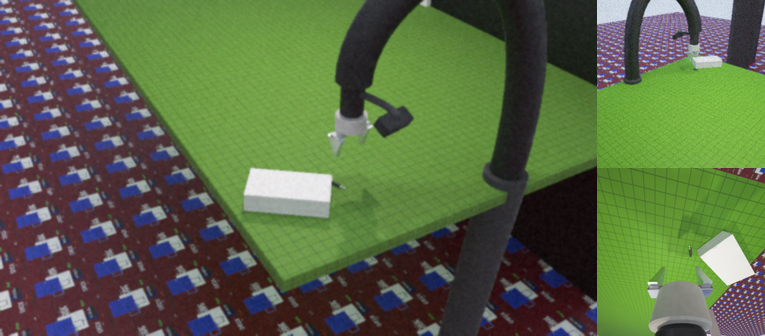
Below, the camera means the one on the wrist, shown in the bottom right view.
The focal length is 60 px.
[request] Give the depth of the plug at (690,252) relative to the camera. No need to be exact.
[reply] 0.19 m.
[request] Guess how far the box at (726,258) is from the lens. No need to be exact.
[reply] 0.16 m.
[request] At what distance from the camera does the point at (706,182) appear? No need to be exact.
[reply] 0.12 m.
[request] Q: distance between the box at (726,258) and the point at (706,182)? No need to be exact.
[reply] 0.17 m.
